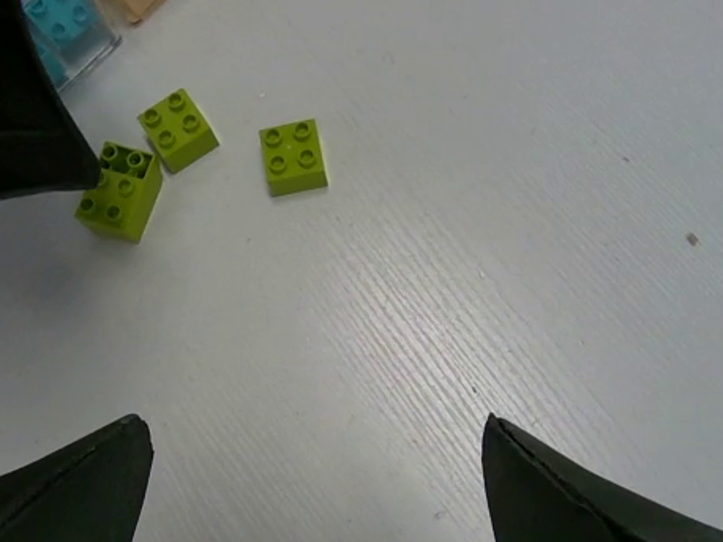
The lime-green lego seen at column 180, row 136 has a width of 3 cm.
To grasp the lime brick seen at column 294, row 157, the gripper must open about 3 cm.
The estimated depth of the lime-green lego seen at column 180, row 136 from the camera is 34 cm.
